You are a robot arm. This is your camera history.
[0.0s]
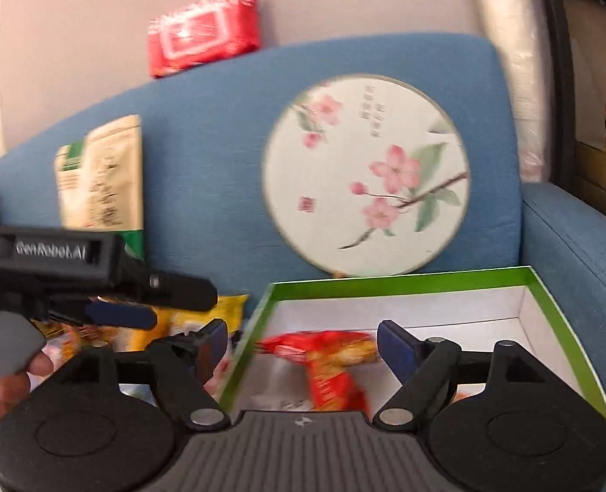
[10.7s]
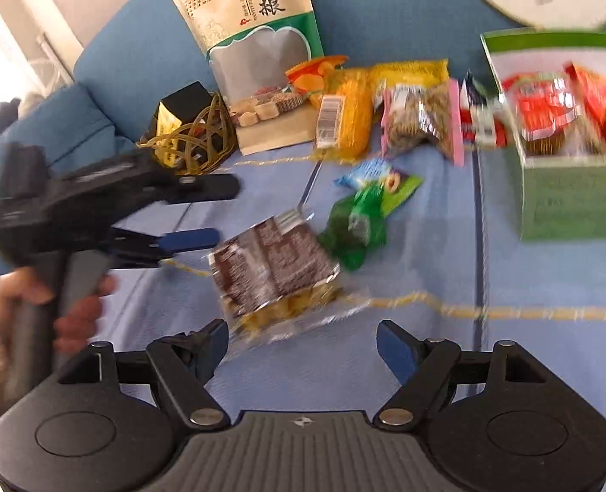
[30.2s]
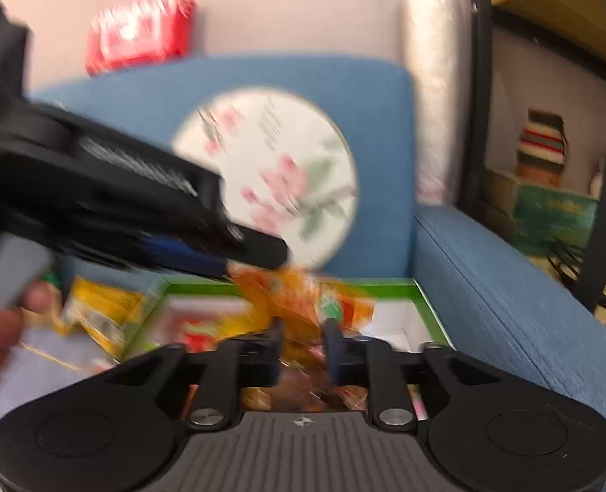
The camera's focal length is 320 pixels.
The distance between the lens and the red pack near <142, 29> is 12.8 inches.
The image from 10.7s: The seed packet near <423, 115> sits 9.1 inches from the camera.
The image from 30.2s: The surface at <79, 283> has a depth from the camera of 13.1 inches.
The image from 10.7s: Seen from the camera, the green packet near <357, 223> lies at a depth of 8.3 inches.
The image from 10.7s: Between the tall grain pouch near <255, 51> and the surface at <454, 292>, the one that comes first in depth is the surface at <454, 292>.
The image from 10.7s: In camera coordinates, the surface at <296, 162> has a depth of 13.4 inches.
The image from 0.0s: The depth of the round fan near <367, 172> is 11.4 inches.
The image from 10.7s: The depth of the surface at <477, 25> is 9.4 inches.
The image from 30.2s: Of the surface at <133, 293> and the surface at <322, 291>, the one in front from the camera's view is the surface at <322, 291>.
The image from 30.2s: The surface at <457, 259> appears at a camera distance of 10.5 inches.
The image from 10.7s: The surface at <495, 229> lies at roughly 7.5 inches from the camera.
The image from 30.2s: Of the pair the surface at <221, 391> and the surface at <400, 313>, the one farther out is the surface at <400, 313>.
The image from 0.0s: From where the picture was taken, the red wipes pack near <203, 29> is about 13.2 inches away.
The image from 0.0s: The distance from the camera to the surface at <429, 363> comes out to 3.1 inches.
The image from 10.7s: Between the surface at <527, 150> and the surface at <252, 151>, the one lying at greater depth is the surface at <252, 151>.
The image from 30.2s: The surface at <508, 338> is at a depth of 6.8 inches.
